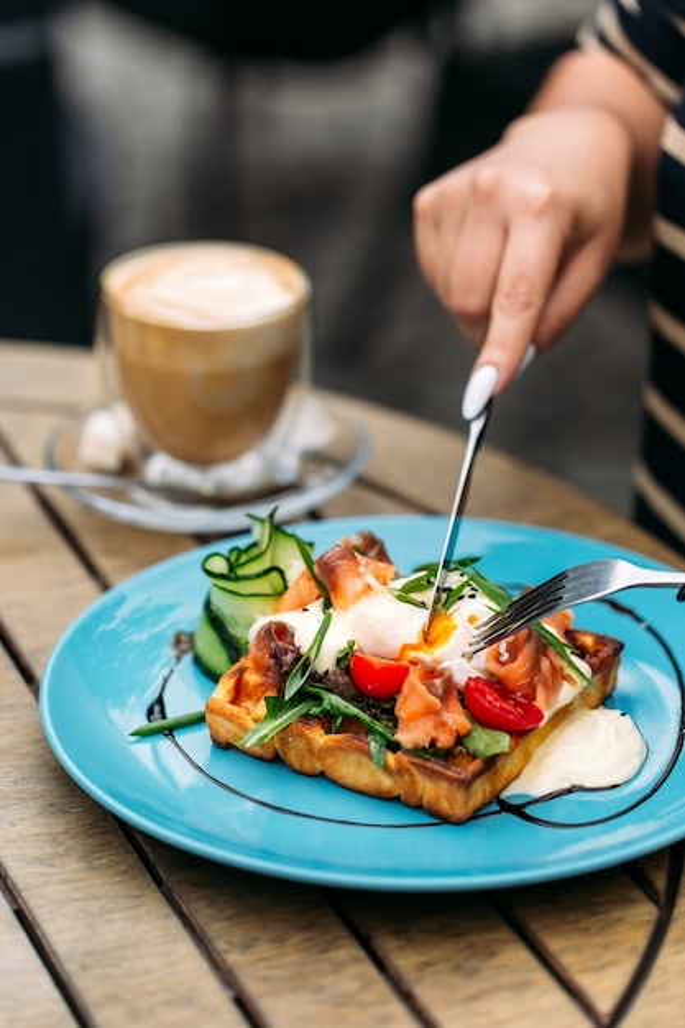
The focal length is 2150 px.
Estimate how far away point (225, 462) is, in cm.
98.8
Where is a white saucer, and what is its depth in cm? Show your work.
Position in the image: (289, 500)
Edges: (76, 496), (362, 470)
Apparent span = √((362 - 76)² + (496 - 470)²) = 287 px
Real span ≈ 12.6 cm
Depth = focal length × real span / apparent span = 2150 × 12.6 / 287 = 94.4 cm
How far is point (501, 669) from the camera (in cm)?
70.2
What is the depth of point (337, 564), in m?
0.738
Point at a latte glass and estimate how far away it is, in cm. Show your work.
Position in the image: (206, 350)
Edges: (176, 245), (239, 485)
Apparent span = √((239 - 176)² + (485 - 245)²) = 248 px
Real span ≈ 11.2 cm
Depth = focal length × real span / apparent span = 2150 × 11.2 / 248 = 97.1 cm
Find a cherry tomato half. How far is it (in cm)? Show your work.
Position in the image: (500, 706)
Edges: (464, 688), (539, 723)
Apparent span = √((539 - 464)² + (723 - 688)²) = 83 px
Real span ≈ 2.7 cm
Depth = focal length × real span / apparent span = 2150 × 2.7 / 83 = 69.9 cm
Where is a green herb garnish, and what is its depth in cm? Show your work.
Position in the image: (306, 660)
Edges: (286, 698), (331, 613)
Apparent span = √((331 - 286)² + (698 - 613)²) = 96 px
Real span ≈ 3.2 cm
Depth = focal length × real span / apparent span = 2150 × 3.2 / 96 = 71.7 cm
